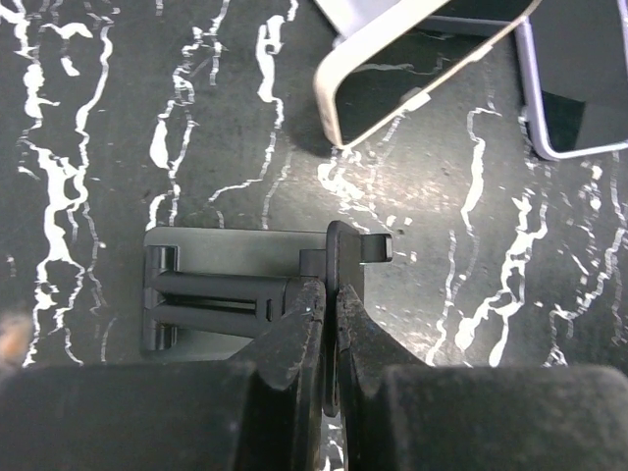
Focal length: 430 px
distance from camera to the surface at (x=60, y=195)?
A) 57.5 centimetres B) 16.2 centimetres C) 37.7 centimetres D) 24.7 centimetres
D)
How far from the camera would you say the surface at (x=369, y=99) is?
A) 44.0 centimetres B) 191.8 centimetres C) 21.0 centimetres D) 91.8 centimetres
C)
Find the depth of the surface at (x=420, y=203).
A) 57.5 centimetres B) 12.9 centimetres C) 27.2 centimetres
C)
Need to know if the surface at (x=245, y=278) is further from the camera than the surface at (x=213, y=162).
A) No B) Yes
A)
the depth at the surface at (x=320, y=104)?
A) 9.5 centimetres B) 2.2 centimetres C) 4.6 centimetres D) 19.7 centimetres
D)
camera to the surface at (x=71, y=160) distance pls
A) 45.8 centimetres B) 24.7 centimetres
B)
